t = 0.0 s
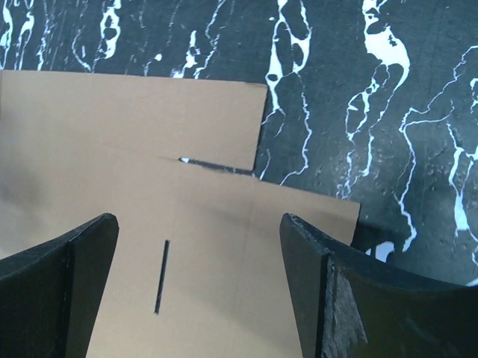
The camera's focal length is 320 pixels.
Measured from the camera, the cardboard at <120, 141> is 0.261 m away.
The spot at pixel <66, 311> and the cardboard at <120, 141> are 0.188 m apart.
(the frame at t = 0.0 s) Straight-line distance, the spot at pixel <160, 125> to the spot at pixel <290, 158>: 0.105 m.
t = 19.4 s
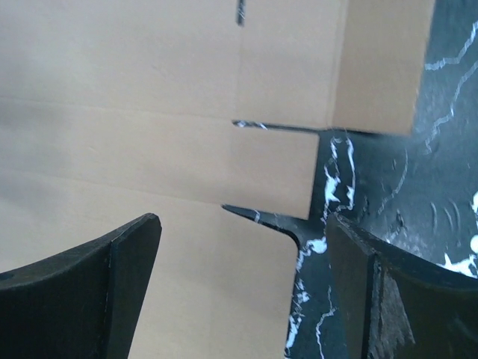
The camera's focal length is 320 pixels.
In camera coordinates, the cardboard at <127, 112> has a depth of 0.242 m.
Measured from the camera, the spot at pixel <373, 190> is 0.197 m away.
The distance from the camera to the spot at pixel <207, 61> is 0.217 m.
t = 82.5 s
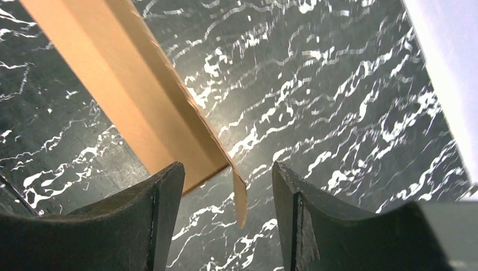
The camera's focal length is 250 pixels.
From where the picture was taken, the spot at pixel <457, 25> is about 0.431 m away.
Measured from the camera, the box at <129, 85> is 0.181 m away.
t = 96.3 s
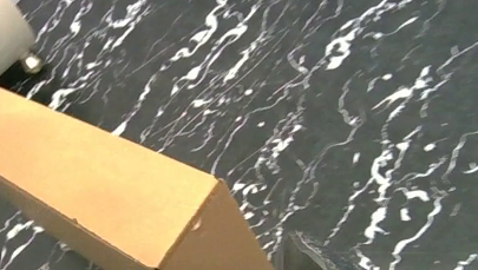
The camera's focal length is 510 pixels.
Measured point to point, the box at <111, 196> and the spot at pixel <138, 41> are 0.425 m apart.
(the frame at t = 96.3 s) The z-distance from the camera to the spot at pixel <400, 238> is 0.418 m.
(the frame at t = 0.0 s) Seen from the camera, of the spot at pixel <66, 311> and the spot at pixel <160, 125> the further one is the spot at pixel <160, 125>.
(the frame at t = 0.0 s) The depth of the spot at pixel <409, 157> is 0.174 m.
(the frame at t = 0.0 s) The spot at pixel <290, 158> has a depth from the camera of 0.202 m.
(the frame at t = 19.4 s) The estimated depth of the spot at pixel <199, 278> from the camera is 0.244 m.
